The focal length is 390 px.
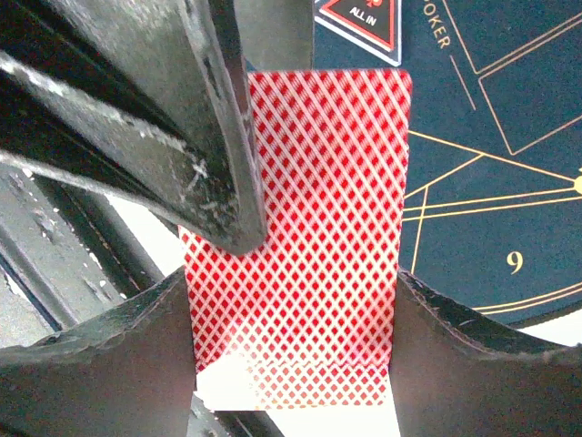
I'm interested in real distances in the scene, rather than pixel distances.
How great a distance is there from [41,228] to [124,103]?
26.6 cm

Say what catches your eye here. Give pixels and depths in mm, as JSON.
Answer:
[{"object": "red triangular token", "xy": [360, 18], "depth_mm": 250}]

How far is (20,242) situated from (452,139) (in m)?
0.33

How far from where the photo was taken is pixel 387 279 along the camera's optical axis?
113 mm

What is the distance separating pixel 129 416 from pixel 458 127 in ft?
0.94

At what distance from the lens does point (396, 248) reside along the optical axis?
4.33 inches

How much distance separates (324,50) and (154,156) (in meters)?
0.21

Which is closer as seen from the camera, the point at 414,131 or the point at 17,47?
the point at 17,47

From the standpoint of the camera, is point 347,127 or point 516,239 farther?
point 516,239

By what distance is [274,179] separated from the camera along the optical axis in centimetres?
10.5

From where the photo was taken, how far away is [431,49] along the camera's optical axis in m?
0.26

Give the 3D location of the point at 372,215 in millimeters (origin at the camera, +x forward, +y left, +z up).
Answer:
(107, -22, 1)

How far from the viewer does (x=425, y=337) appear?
8.9 centimetres

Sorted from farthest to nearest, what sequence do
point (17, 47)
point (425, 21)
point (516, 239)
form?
point (516, 239)
point (425, 21)
point (17, 47)

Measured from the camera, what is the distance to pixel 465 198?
0.930 feet

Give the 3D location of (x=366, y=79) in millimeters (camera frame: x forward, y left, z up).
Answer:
(96, -19, 34)

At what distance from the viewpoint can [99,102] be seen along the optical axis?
72 millimetres

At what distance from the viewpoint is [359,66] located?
0.27 meters
